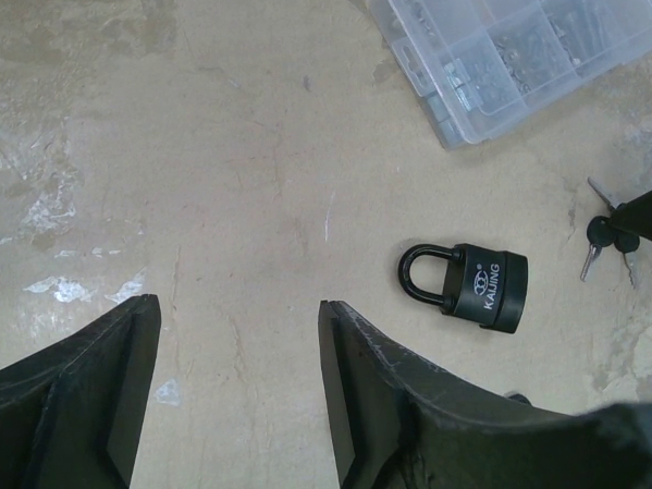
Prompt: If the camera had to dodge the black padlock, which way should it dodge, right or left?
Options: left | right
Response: left

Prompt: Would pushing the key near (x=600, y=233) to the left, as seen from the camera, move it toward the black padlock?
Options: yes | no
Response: yes

